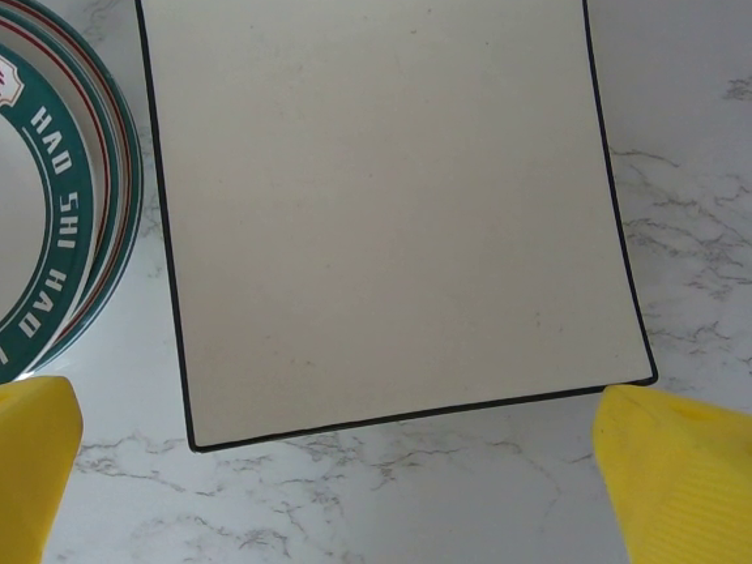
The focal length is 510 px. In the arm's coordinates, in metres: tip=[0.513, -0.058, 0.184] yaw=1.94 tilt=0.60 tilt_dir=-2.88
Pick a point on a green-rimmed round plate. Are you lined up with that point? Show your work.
Green-rimmed round plate: pixel (4, 180)
Going straight down, the gripper lands at: (317, 338)
Offset right in the picture ~ -0.145 m
Offset up in the picture ~ 0.070 m
Picture right, in the arm's axes = (cos(yaw), sin(yaw)) = (cos(1.94), sin(1.94)) = (-0.361, 0.933)
Picture up, in the arm's axes = (-sin(yaw), cos(yaw)) = (-0.933, -0.361)
Move = offset right * picture right + offset up * picture up = -0.145 * (-0.361, 0.933) + 0.070 * (-0.933, -0.361) = (-0.013, -0.161) m
New position = tip + move = (0.513, -0.058) + (-0.013, -0.161) = (0.500, -0.219) m
Distance to move = sqrt((-0.013)**2 + (-0.161)**2) = 0.162 m
Lined up (within 0.02 m)? 0.162 >= 0.02, so no
